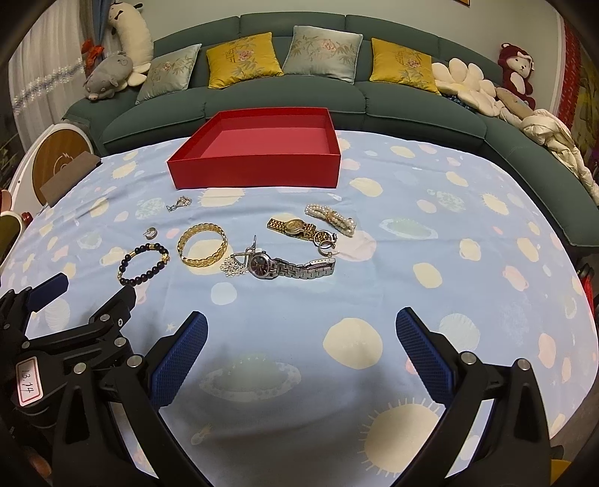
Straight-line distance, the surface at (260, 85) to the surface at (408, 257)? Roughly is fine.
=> 106 cm
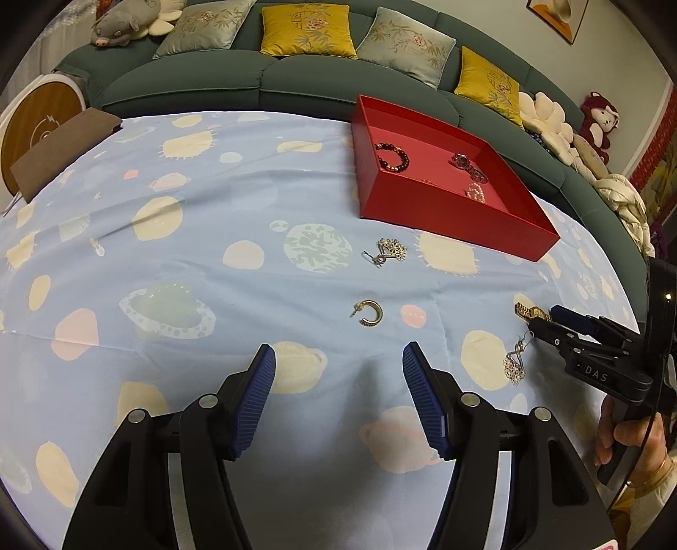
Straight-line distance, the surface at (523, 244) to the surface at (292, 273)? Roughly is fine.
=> 25 cm
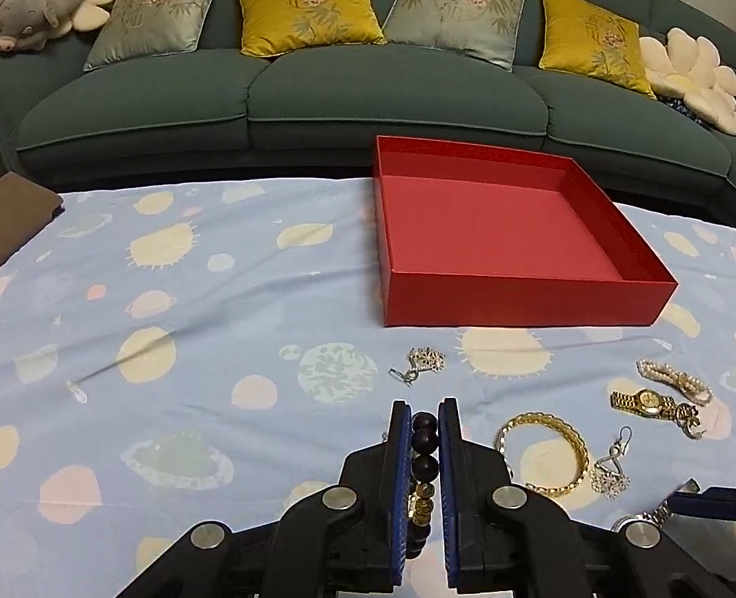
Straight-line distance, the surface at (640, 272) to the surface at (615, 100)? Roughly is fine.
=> 94 cm
